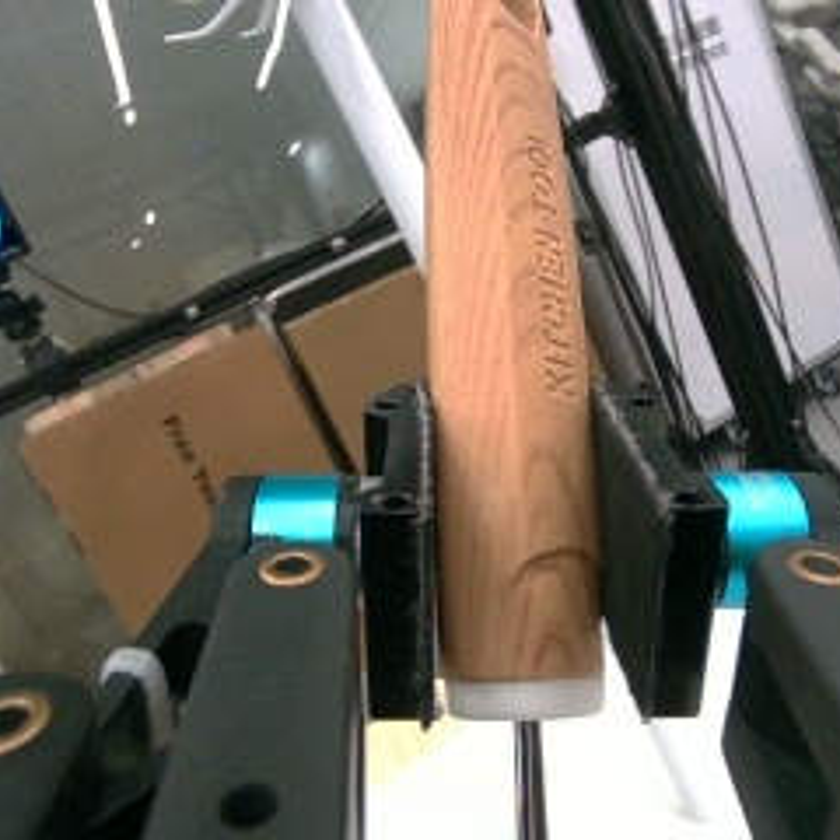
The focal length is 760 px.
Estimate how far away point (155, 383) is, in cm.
182.7
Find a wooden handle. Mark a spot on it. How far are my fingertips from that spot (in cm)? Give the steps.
Where the fingertips would meet: at (490, 463), depth: about 11.2 cm
Wooden handle: at (509, 376), depth: about 9.7 cm
Ahead = object depth - fingertip depth = 9.7 - 11.2 = -1.5 cm
Right of the fingertips: about 0.1 cm
Down from the fingertips: about -1.2 cm
Distance = sqrt(ahead^2 + right^2 + down^2) = sqrt((-1.5)^2 + 0.1^2 + (-1.2)^2) = 1.9 cm
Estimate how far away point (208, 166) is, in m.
2.60
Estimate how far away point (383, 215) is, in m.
1.24
